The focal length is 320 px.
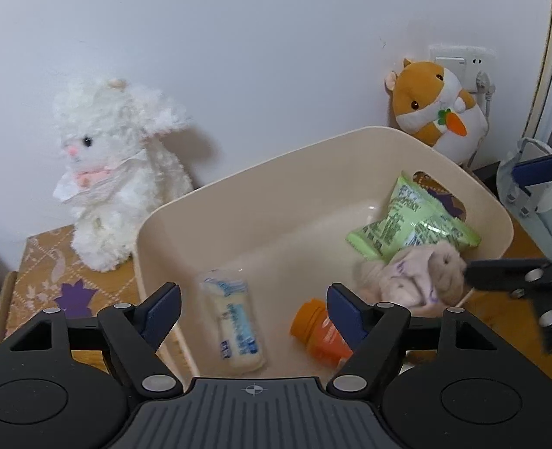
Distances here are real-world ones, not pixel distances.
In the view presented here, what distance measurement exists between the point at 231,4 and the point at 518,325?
50.8 cm

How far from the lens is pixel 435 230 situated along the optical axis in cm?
29.4

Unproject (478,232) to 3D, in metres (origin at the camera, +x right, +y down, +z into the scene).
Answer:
(0.205, 0.010, 0.282)

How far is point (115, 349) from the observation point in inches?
2.76

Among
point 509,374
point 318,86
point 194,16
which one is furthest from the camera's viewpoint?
point 318,86

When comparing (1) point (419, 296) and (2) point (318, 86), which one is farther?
(2) point (318, 86)

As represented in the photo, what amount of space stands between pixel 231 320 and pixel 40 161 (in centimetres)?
34.0

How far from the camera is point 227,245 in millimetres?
344

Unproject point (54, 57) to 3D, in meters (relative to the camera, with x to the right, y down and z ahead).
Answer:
(-0.254, -0.192, 0.273)

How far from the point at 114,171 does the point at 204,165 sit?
0.584 ft

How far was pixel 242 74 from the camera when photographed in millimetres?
388

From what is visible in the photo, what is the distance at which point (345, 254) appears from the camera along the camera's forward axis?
1.218ft

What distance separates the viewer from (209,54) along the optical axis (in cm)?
35.8

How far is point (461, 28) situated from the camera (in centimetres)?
39.7

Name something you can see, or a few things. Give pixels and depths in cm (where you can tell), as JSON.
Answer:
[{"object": "white plush rabbit", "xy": [117, 170], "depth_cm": 28.5}, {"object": "crumpled pinkish cloth", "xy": [416, 277], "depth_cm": 24.5}, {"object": "orange hamster plush", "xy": [434, 105], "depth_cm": 38.3}, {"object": "white bag", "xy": [546, 192]}, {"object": "green snack packet", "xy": [412, 223], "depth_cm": 30.5}, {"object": "white wrapped tube", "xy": [236, 320], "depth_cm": 30.3}]

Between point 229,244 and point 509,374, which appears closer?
point 509,374

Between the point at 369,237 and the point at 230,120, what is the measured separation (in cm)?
23.8

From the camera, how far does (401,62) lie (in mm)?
421
